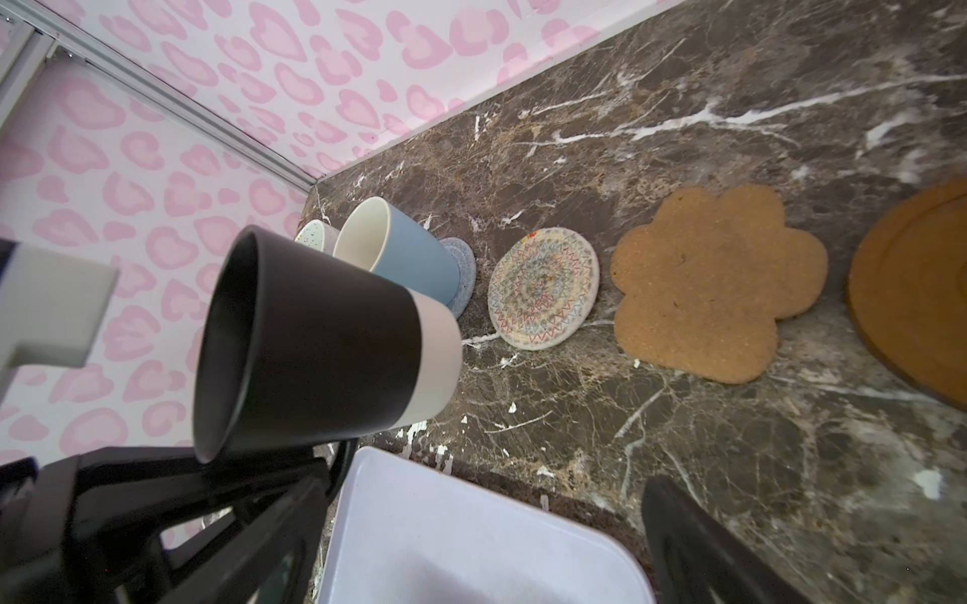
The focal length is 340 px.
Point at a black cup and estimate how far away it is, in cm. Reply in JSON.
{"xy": [330, 351], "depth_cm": 13.5}
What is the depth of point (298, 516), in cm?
8.2
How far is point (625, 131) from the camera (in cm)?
29.5
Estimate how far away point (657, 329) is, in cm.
22.8
